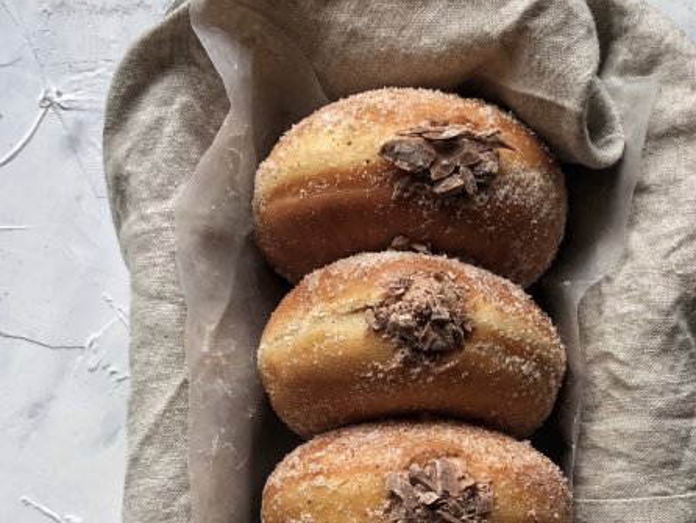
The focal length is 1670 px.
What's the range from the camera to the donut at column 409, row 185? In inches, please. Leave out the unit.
19.0
